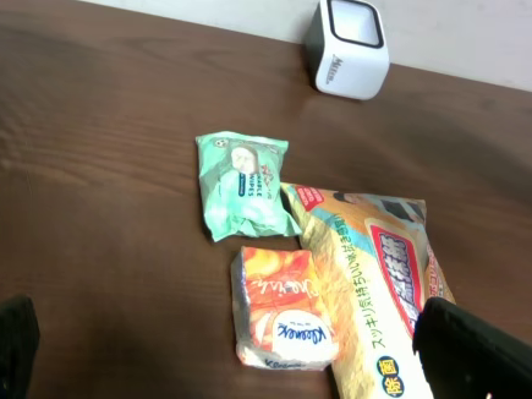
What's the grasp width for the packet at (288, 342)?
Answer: about 2.2 in
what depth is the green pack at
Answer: about 12.5 in
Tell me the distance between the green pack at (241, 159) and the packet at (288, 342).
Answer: about 5.7 in
